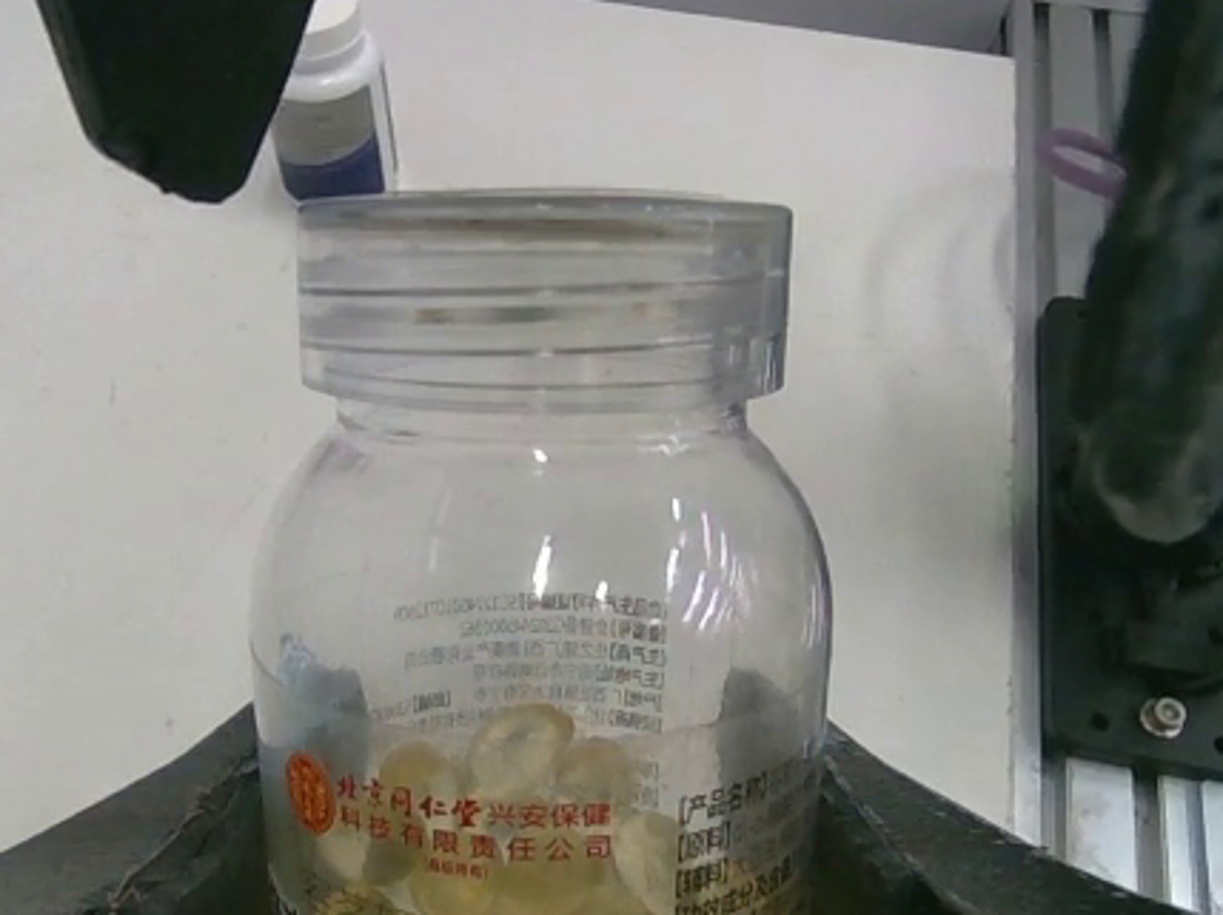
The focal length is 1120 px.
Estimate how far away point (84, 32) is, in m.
0.087
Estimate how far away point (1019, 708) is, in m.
0.372
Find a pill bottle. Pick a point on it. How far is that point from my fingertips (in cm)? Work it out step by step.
Where the fingertips would meet: at (543, 697), depth ~ 14.9 cm
Pill bottle: at (537, 605), depth ~ 8.1 cm
Ahead = object depth - fingertip depth = 8.1 - 14.9 = -6.8 cm
Right of the fingertips ~ 0.0 cm
Down from the fingertips ~ -1.5 cm
Total distance = sqrt(ahead**2 + right**2 + down**2) = sqrt((-6.8)**2 + 0.0**2 + (-1.5)**2) = 7.0 cm
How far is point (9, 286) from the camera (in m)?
0.465
